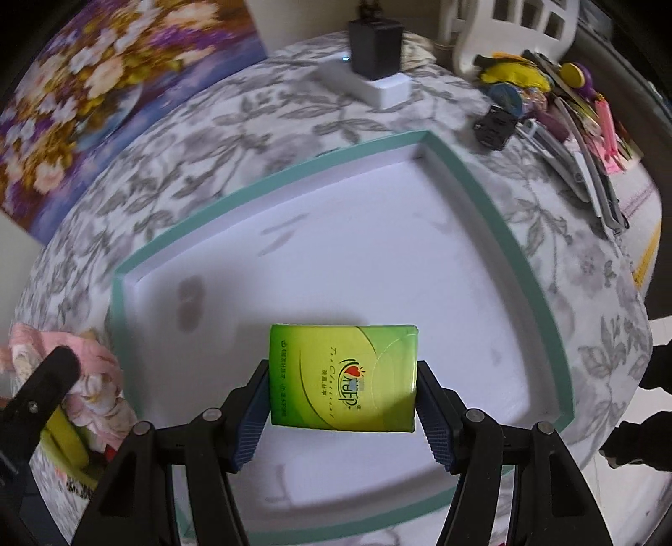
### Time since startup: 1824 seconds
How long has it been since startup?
It has been 1824 seconds since startup.

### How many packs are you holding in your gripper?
Just one pack

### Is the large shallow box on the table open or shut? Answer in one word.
Open

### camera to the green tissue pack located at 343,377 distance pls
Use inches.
Approximately 3.9 inches

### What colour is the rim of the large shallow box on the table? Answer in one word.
Teal

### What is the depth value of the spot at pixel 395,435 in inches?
Approximately 5.5 inches

